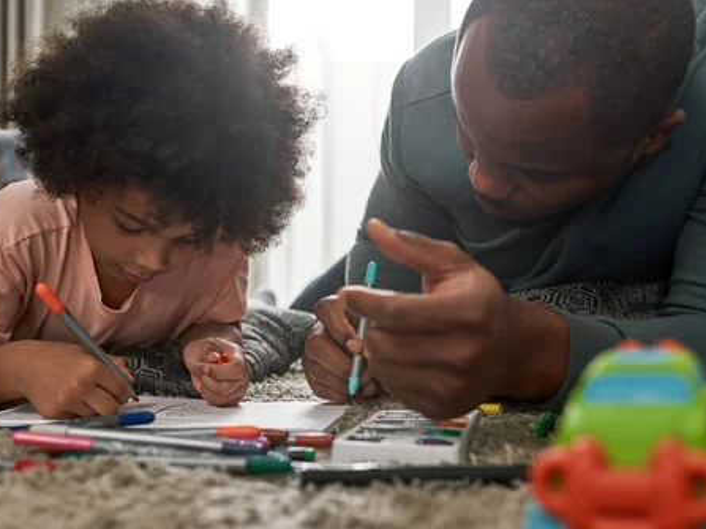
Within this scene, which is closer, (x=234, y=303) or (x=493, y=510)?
(x=493, y=510)

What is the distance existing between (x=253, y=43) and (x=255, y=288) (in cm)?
157

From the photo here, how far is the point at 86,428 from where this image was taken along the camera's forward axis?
0.70 metres

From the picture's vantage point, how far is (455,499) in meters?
0.51

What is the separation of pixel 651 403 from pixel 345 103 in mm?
2244

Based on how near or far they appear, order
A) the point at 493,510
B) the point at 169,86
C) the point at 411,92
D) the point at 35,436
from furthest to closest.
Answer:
the point at 411,92 > the point at 169,86 > the point at 35,436 > the point at 493,510

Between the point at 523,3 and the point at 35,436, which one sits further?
the point at 523,3

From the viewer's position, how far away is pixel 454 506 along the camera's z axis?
0.49 metres

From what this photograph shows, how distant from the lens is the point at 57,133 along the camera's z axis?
0.95m

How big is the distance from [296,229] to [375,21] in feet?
2.12

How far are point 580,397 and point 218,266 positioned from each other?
2.72 feet

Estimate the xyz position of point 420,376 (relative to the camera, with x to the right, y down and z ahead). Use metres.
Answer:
(0.05, 0.08, 0.65)

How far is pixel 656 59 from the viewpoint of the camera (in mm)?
780

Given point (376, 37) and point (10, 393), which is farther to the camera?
point (376, 37)

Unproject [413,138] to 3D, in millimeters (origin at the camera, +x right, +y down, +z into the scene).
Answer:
(78, -165, 1127)

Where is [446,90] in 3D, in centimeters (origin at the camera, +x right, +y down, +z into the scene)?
(12, -22, 111)

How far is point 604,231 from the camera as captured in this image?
3.24ft

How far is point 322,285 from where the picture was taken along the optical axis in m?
1.66

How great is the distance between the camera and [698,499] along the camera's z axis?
34cm

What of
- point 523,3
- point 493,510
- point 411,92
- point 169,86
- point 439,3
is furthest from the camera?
point 439,3

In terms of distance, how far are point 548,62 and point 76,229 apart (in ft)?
1.90

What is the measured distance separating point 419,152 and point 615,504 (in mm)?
810

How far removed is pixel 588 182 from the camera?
83 cm
